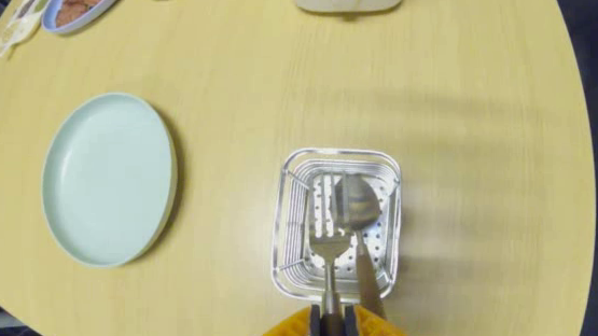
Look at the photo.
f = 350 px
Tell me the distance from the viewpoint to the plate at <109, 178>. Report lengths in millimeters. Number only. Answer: 355
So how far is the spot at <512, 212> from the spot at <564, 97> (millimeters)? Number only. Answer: 162
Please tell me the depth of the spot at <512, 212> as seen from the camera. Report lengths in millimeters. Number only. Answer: 267
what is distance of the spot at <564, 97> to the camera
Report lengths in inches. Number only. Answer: 11.1
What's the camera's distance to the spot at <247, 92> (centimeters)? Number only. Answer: 35.3
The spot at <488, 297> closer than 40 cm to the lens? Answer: Yes.
